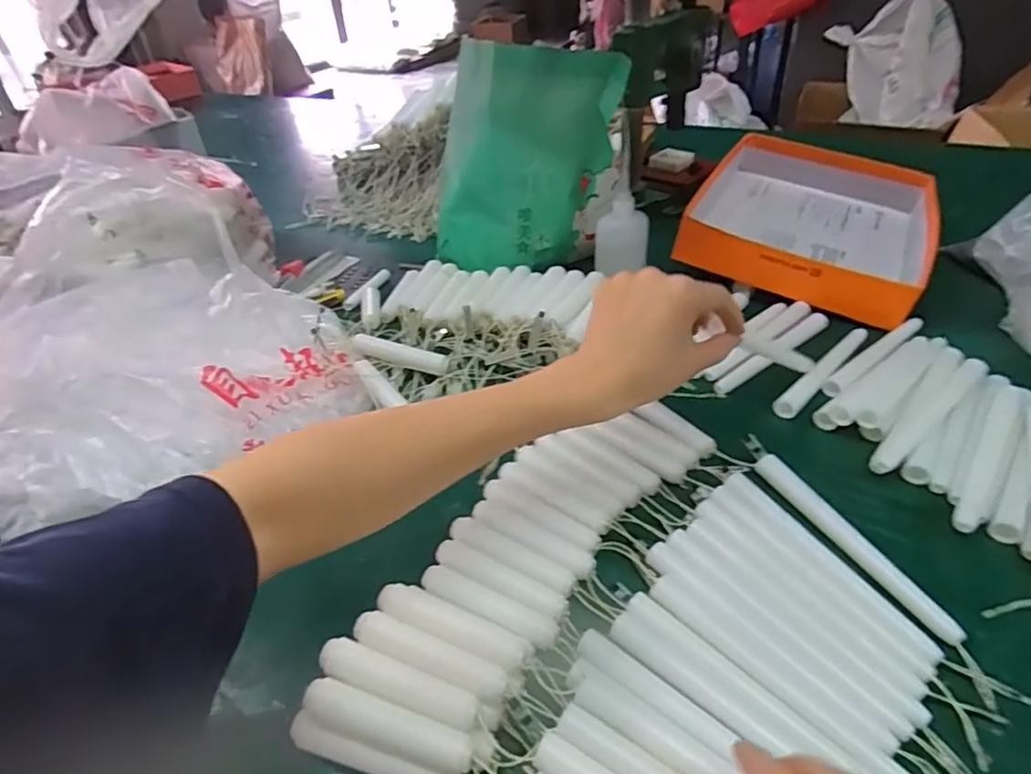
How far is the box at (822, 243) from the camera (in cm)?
68.0
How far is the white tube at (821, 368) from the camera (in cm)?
52.5
